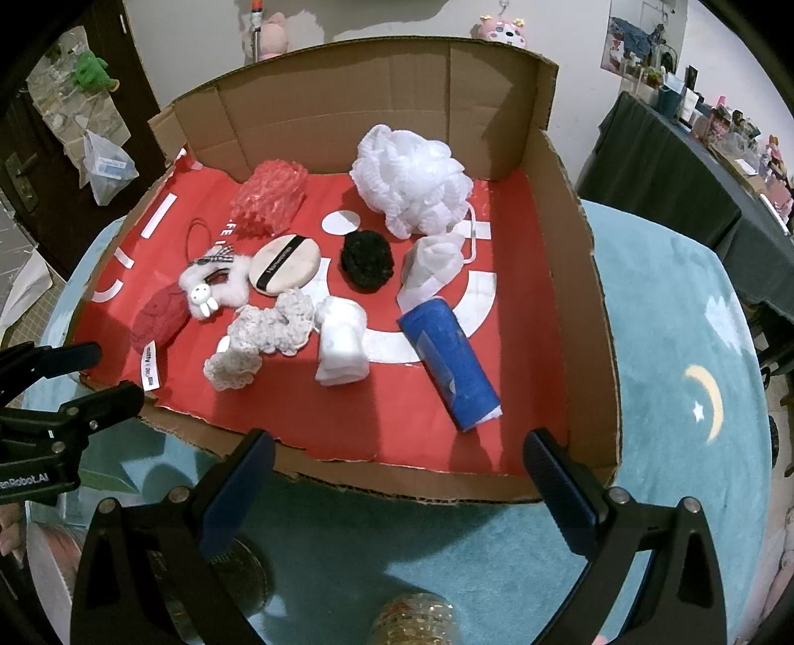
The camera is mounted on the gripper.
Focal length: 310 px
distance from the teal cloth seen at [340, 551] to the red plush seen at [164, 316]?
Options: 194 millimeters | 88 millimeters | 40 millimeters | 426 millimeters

194 millimeters

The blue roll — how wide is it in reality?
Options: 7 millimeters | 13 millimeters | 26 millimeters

26 millimeters

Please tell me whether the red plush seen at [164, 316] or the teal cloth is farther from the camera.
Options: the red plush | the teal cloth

the red plush

